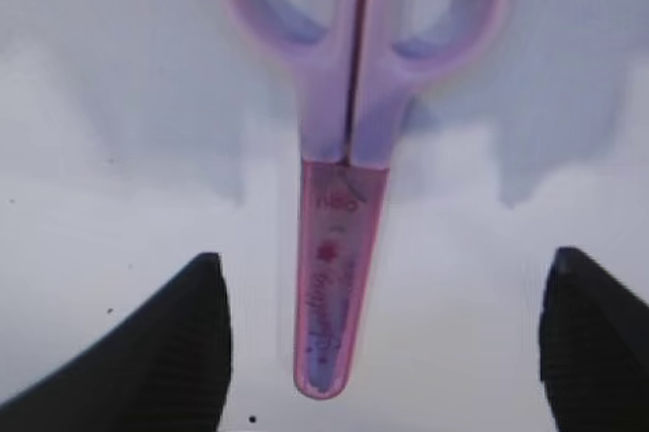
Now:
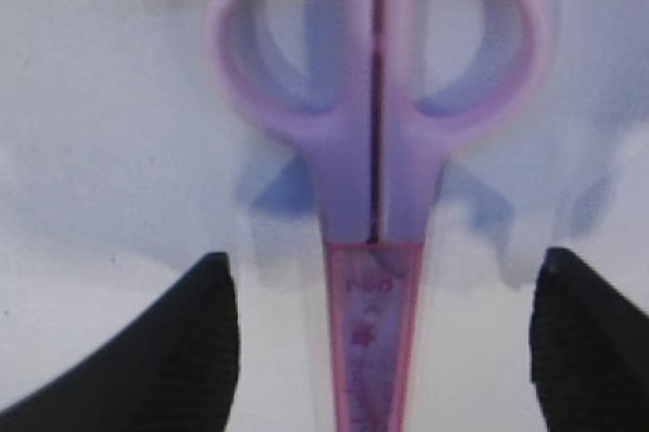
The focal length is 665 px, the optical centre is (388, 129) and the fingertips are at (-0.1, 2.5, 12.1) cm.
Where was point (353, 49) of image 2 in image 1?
out of view
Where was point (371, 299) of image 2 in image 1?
[337, 217]
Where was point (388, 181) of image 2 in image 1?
[361, 110]
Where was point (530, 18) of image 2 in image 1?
out of view
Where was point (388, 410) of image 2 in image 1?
[343, 327]
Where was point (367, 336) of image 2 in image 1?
[330, 252]
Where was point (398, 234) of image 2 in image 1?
[365, 159]
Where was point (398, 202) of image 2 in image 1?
[367, 130]
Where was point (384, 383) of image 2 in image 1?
[342, 300]
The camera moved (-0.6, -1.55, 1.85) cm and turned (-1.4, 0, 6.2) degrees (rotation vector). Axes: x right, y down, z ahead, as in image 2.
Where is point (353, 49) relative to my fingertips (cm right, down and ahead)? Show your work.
In image 1: out of view, so can't triangulate
Estimated depth ≈ 10.5 cm
Right of the camera = (x - centre x) · depth / focal length = (353 - 388) · 10.5 / 665 = -0.6 cm
Down from the camera = (y - centre y) · depth / focal length = (49 - 129) · 10.5 / 665 = -1.3 cm
From the fingertips = (right, down, depth) - fingertips = (-0.6, -1.3, 10.5) - (-0.1, 2.5, 12.1) = (-0.5, -3.8, -1.6) cm
Would the fingertips close on that exact spot? no
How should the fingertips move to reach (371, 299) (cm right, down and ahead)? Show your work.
In image 1: (337, 217)
Lens distortion: small
Without the rotation = (337, 217) rotated by (1.4, 0, -6.2) degrees = (346, 206)
Shift in y = 206 - 299 = -93 px
Pixels from centre = 206 - 129 = 77 px
Depth = (focal length · move down - pixels from centre · move ahead) / shift = (665 · (-1.55) - 77 · 1.85) / (-93) = (-1030.75 - 142.45) / (-93) = -1173.2 / (-93) = 12.6 cm
Right of the camera = (x - centre x) · depth / focal length = (371 - 388) · 12.6 / 665 = -0.3 cm
Down from the camera = (y - centre y) · depth / focal length = (299 - 129) · 12.6 / 665 = 3.2 cm
From the fingertips = (right, down, depth) - fingertips = (-0.3, 3.2, 12.6) - (-0.1, 2.5, 12.1) = (-0.2, 0.7, 0.5) cm
Would the fingertips close on that exact spot? yes
